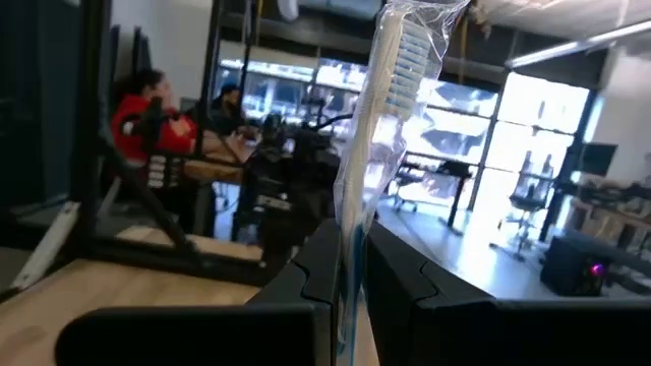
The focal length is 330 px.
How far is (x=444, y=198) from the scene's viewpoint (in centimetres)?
445.7

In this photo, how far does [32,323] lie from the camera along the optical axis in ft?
1.405

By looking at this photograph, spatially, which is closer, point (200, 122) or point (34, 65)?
point (200, 122)

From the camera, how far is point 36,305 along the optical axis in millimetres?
462

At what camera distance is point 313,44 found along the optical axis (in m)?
4.207

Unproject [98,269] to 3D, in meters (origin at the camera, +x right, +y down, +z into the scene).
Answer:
(-0.393, 0.156, 0.570)

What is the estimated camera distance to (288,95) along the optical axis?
4.311 meters

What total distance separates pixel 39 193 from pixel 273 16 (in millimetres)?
3117

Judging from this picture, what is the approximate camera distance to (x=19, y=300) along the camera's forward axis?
46.5 centimetres

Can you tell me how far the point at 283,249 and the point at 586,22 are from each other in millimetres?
4836

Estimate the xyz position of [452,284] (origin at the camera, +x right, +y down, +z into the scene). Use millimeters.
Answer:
(25, 21, 65)

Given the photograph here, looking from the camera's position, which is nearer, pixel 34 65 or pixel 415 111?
pixel 415 111

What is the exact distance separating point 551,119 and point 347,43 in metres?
2.925

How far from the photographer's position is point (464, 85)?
174.25 inches

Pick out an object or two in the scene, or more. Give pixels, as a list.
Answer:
- clear wrapper [385,97]

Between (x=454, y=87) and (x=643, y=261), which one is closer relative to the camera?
(x=643, y=261)

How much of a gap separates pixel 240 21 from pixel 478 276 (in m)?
3.548

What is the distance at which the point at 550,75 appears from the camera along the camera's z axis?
4308 millimetres
